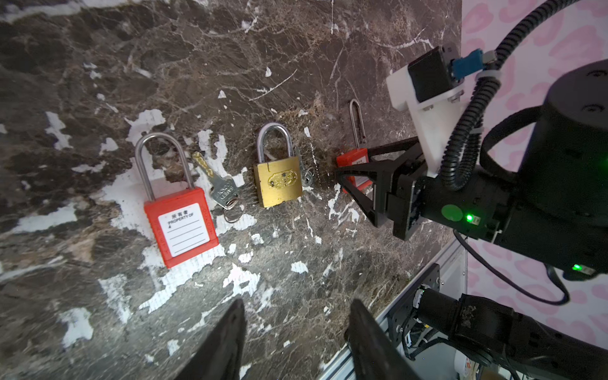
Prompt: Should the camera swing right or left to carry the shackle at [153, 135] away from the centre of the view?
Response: right

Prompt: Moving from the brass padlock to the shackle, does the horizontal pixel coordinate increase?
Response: no

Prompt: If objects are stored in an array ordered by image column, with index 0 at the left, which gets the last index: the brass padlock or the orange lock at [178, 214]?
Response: the brass padlock

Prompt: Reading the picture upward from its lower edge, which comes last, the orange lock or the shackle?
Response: the shackle

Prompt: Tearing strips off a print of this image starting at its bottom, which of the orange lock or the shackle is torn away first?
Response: the orange lock

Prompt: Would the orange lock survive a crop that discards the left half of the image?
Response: no

